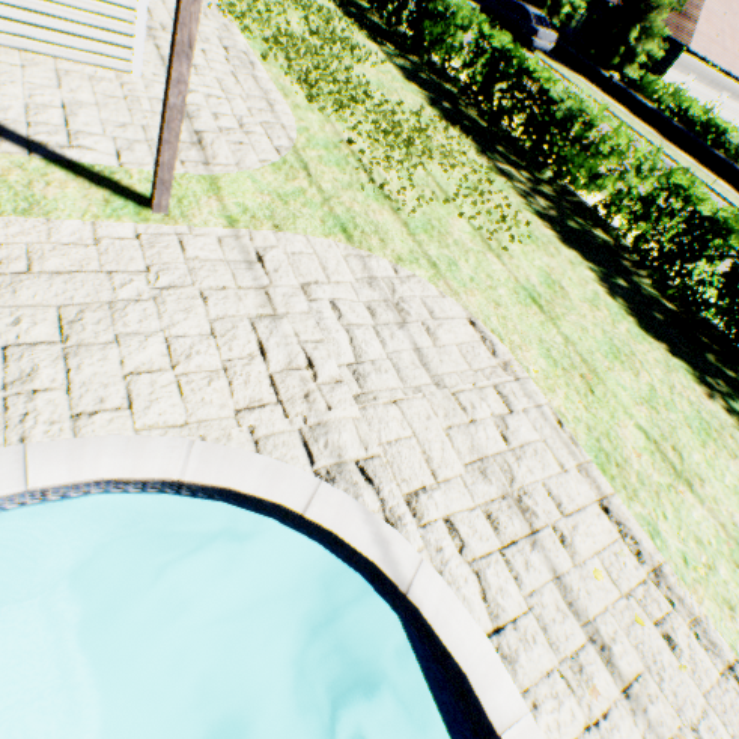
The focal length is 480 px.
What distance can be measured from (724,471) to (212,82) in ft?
30.6

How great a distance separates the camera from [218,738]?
16.9ft

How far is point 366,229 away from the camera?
6.50 metres

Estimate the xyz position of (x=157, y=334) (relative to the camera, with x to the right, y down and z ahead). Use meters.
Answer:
(-1.81, -0.31, 4.07)

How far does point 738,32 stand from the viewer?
28724 mm

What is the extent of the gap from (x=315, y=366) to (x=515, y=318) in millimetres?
3325

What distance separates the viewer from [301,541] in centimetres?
402

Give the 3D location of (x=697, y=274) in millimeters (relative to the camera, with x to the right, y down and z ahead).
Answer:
(5863, -1727, 8549)

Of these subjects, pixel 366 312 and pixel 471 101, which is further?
pixel 471 101

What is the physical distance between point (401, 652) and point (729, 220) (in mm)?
8839

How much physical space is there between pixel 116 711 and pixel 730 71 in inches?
1571

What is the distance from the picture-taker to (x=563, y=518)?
471cm

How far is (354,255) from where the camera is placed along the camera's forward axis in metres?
5.99

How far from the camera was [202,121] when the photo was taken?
21.4ft

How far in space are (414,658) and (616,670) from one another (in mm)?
1556

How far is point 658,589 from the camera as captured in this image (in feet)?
15.3

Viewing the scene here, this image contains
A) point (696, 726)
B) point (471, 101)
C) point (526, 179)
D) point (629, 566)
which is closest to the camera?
point (696, 726)

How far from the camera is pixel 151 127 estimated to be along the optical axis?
5.92m

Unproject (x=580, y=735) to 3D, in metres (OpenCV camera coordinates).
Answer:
(1.43, 2.46, 3.55)

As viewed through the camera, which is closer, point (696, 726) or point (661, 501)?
point (696, 726)

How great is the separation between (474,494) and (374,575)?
1178mm

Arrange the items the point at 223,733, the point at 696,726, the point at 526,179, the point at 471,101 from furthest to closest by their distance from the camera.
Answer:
the point at 471,101 → the point at 526,179 → the point at 223,733 → the point at 696,726

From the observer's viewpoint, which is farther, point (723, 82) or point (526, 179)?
point (723, 82)
